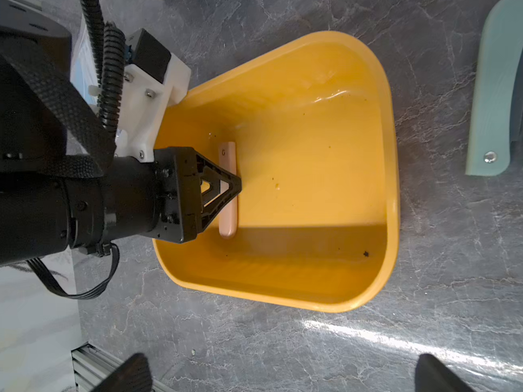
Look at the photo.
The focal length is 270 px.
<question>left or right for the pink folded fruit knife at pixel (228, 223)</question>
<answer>left</answer>
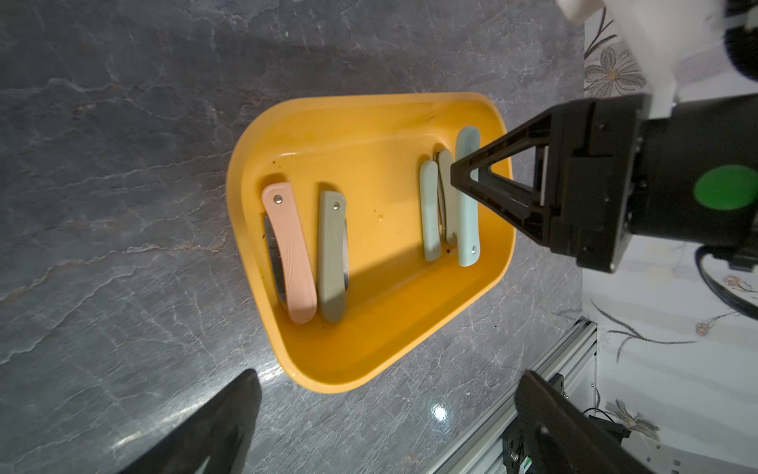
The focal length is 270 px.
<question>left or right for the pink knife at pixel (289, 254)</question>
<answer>left</answer>
